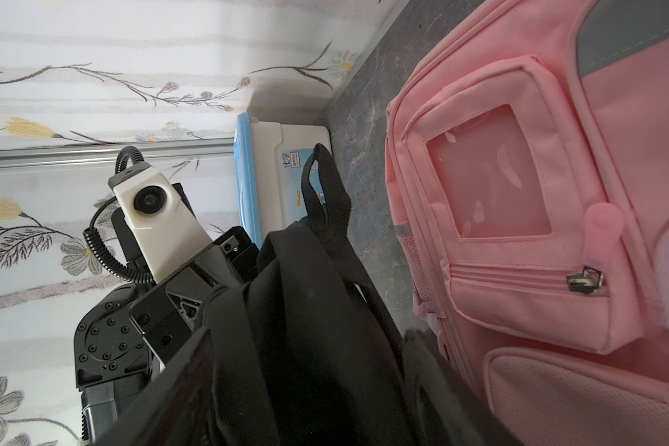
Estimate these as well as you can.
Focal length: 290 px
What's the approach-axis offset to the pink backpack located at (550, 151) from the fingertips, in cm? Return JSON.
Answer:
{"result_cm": 8.4}
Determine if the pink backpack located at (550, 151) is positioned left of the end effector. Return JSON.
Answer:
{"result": false}
